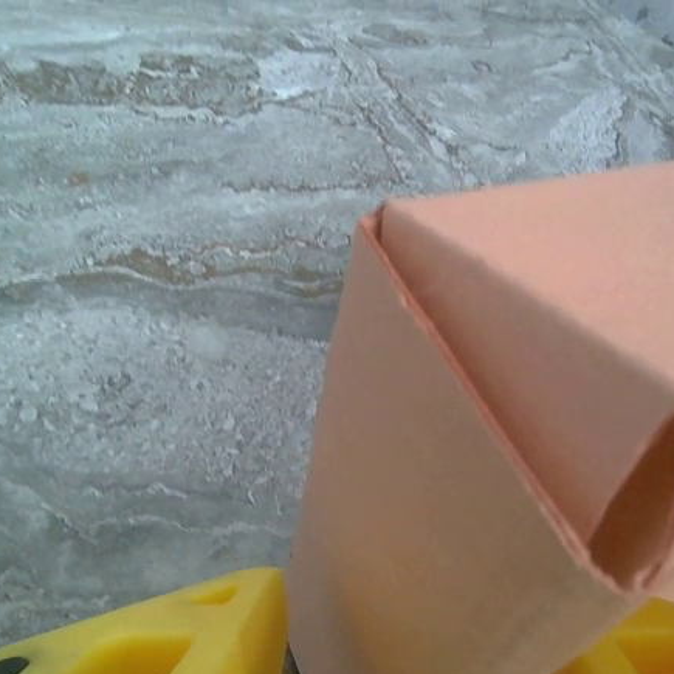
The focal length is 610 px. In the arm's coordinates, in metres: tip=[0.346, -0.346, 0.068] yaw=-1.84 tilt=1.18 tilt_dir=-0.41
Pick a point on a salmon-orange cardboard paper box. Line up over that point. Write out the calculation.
Salmon-orange cardboard paper box: at (572, 363)
Spot straight below the gripper: (405, 601)
Error right in the image: about -0.005 m, ignoring height (the point only appears right of the landing spot because of the viewpoint)
Error up in the image: about -0.004 m
Image right, in the arm's axes = (cos(yaw), sin(yaw)) = (cos(-1.84), sin(-1.84)) = (-0.266, -0.964)
Image up, in the arm's axes = (-sin(yaw), cos(yaw)) = (0.964, -0.266)
Move = error right * image right + error up * image up = -0.005 * (-0.266, -0.964) + (-0.004) * (0.964, -0.266) = (-0.003, 0.006) m
Target = tip + move = (0.346, -0.346) + (-0.003, 0.006) = (0.343, -0.340) m
Distance to move = sqrt((-0.003)^2 + 0.006^2) = 0.007 m
Lined up before moving (within 0.02 m)? 0.007 < 0.02, so yes
